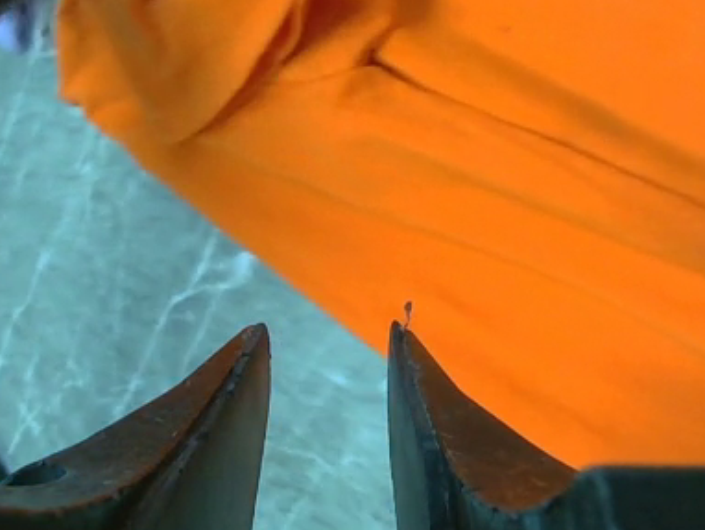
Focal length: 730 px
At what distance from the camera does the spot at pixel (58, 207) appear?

Approximately 48.6 centimeters.

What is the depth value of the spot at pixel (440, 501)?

Approximately 7.1 centimeters.

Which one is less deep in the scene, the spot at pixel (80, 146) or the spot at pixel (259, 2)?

The spot at pixel (259, 2).

